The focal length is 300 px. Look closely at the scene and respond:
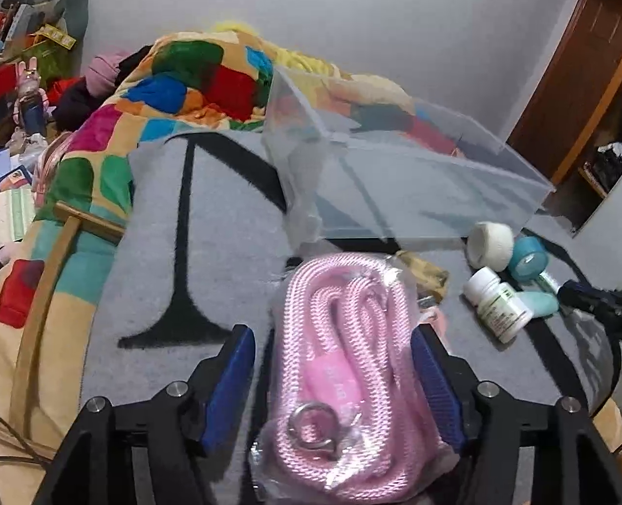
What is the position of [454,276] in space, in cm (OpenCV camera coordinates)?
(10.5, 1.8, 20.3)

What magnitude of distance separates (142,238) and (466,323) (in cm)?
21.2

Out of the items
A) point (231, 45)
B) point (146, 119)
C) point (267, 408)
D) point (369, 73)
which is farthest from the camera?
point (369, 73)

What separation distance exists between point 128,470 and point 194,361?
0.068 m

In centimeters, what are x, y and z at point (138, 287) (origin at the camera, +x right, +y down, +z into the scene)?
(-9.3, 1.8, 14.1)

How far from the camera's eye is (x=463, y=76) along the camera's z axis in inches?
63.91

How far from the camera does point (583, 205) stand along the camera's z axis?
1180 millimetres

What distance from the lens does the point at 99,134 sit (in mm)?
389

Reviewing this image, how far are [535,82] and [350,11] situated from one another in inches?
61.90

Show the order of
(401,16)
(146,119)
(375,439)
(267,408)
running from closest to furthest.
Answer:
(375,439) → (267,408) → (146,119) → (401,16)

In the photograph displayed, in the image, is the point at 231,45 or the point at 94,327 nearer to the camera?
the point at 94,327

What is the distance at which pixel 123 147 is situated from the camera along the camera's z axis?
0.389m

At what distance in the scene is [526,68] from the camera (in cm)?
153.3

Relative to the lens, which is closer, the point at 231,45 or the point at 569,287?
the point at 569,287

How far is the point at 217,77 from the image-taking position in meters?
0.559

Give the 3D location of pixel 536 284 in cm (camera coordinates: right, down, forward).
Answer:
(21.0, 3.1, 22.2)

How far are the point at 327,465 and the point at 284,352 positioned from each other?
4.6cm

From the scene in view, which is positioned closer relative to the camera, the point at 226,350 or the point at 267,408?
the point at 226,350

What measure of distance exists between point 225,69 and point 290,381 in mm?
674

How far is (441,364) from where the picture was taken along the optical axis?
83 millimetres

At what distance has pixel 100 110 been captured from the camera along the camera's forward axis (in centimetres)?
41.2

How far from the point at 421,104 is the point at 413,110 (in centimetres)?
1.3

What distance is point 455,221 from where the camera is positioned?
0.221m
